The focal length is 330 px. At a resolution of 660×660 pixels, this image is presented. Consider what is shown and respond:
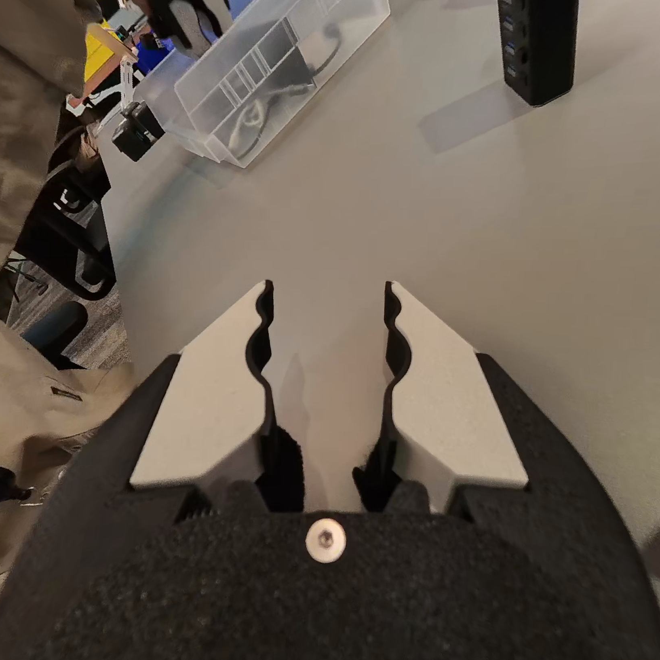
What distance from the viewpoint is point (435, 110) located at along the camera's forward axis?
25.2 centimetres

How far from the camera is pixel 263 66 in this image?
33.0 cm

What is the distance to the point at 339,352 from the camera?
191 millimetres

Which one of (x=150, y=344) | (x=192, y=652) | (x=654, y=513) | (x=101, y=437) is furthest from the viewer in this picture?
(x=150, y=344)

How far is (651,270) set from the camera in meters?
0.13

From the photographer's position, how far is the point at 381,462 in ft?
0.49

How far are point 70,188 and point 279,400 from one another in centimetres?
237.2

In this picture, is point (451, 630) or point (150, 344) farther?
point (150, 344)

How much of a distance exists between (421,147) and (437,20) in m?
0.20

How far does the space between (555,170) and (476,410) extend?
0.17 metres

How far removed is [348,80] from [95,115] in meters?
2.16

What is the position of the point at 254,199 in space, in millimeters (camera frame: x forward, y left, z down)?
(332, 78, -135)

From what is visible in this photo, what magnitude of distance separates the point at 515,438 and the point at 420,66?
352 millimetres

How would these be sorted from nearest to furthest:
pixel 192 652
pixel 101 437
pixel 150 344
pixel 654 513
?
1. pixel 192 652
2. pixel 101 437
3. pixel 654 513
4. pixel 150 344

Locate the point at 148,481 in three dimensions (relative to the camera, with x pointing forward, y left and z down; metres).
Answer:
(0.063, 0.034, 0.028)

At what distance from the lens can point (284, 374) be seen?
0.20m

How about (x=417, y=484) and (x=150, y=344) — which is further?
(x=150, y=344)

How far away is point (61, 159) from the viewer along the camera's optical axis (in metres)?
1.30

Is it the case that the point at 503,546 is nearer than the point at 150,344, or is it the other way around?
the point at 503,546

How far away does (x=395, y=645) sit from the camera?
4.2 cm

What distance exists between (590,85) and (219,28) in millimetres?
425

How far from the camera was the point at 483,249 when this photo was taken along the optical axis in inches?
6.87

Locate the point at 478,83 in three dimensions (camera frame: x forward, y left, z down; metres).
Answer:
(0.240, -0.114, -0.188)
